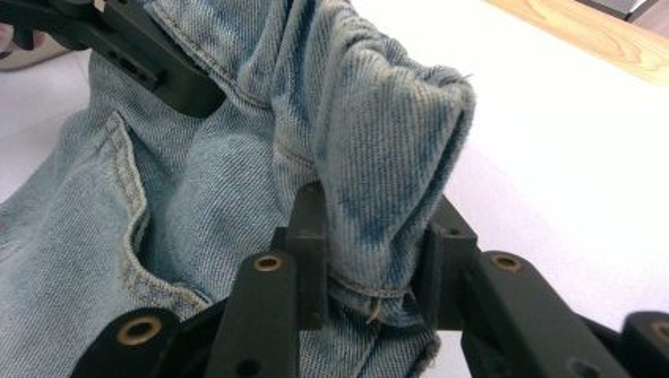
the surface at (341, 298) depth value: 8.3 cm.
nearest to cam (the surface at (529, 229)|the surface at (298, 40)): The surface at (298, 40).
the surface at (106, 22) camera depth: 11.7 cm.
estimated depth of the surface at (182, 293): 9.8 cm.
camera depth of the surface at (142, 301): 11.1 cm.
